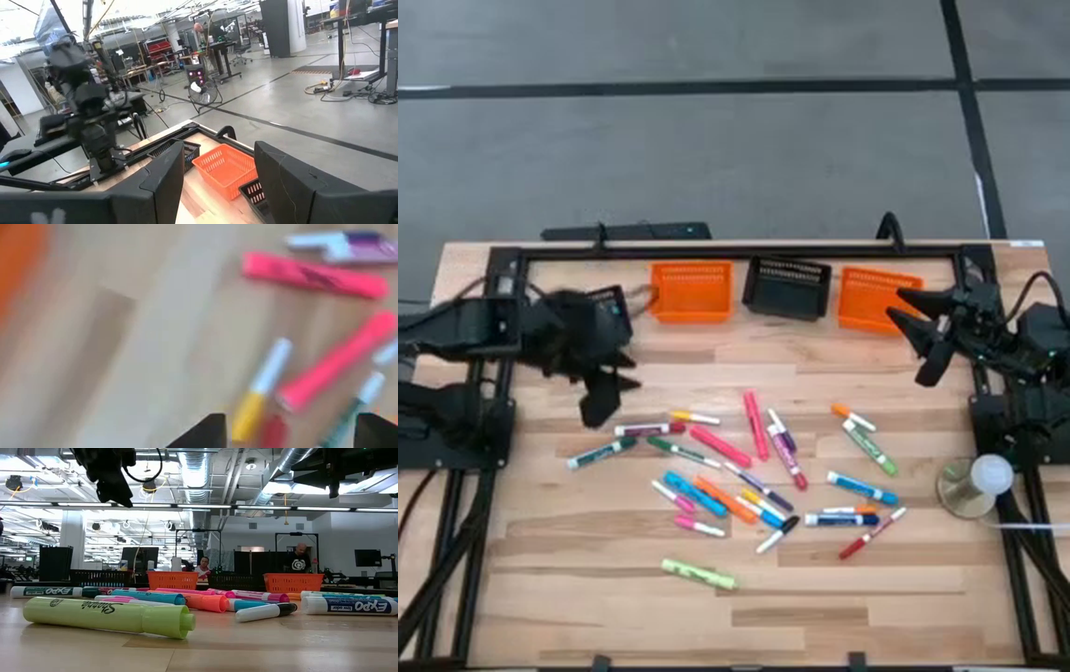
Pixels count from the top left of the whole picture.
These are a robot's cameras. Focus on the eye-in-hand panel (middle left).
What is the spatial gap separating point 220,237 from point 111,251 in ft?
0.289

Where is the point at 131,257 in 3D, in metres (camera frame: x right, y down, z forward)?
(-0.051, -0.061, 0.347)

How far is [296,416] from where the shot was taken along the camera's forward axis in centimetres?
30.4

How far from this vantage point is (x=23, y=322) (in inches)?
12.57

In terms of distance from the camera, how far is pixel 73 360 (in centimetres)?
31.0

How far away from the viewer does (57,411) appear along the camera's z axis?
29.5cm

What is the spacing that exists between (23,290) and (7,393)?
7.7 cm

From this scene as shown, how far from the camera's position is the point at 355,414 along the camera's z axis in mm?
305

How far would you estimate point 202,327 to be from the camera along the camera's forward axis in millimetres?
327

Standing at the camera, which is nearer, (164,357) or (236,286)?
(164,357)

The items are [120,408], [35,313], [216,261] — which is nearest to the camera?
[120,408]

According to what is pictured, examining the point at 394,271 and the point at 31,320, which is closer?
the point at 31,320

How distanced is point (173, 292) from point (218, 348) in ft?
0.188

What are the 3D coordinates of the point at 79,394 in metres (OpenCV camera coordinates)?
(-0.080, 0.040, 0.301)

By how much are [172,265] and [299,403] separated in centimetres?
14.7

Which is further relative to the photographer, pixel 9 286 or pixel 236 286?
pixel 236 286

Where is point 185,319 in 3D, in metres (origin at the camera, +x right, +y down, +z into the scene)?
(-0.009, -0.012, 0.329)

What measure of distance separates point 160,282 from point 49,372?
0.340 feet

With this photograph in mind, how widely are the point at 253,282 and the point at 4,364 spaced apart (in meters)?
0.190

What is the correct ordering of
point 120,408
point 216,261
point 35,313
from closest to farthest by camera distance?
point 120,408
point 35,313
point 216,261

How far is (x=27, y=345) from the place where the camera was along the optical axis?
312mm

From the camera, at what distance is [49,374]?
305 millimetres

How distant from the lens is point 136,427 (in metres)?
0.294
